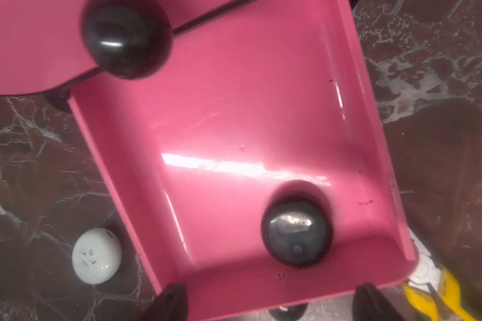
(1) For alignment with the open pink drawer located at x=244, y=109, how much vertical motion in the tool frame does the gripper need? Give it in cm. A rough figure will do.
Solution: 3 up
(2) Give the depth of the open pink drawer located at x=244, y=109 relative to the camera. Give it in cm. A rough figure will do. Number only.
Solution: 18
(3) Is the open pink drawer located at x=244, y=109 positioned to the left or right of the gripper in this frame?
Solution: left
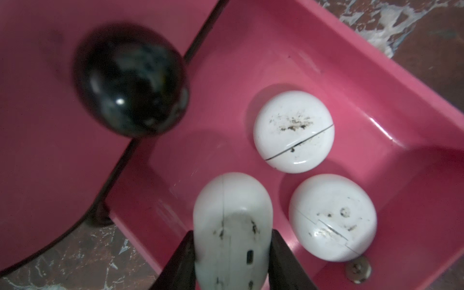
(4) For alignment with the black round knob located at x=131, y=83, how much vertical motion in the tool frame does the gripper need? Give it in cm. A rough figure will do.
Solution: 8 up
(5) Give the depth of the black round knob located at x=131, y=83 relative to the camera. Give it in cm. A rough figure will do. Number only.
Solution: 4
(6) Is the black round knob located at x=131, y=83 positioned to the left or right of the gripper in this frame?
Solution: left
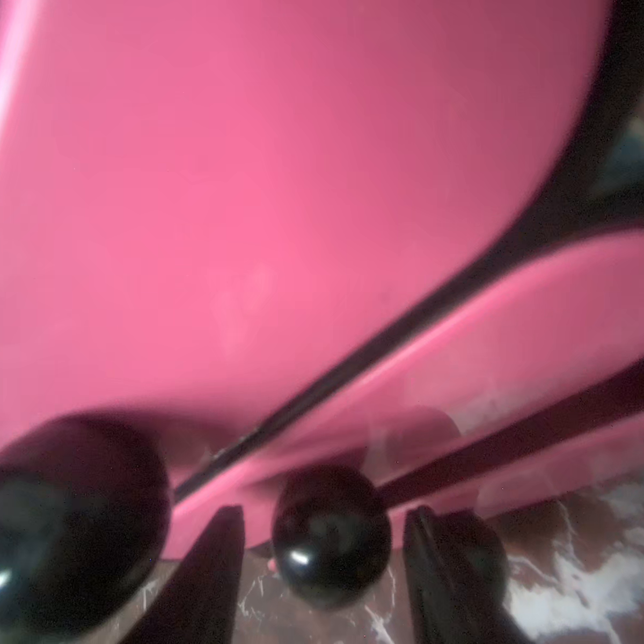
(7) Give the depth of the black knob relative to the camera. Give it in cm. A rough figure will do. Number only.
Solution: 8
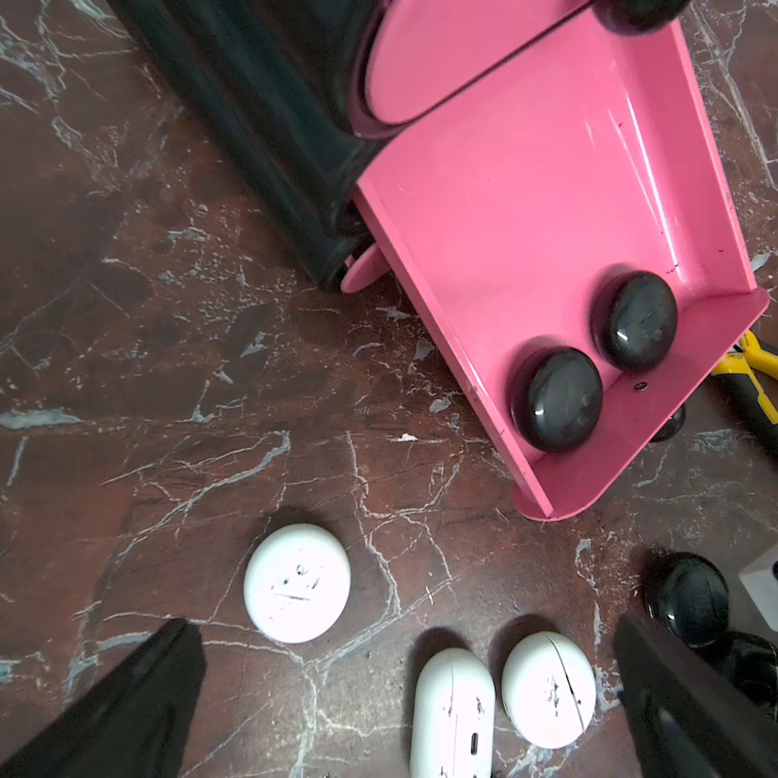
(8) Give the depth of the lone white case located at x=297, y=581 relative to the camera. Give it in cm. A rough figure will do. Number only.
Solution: 20
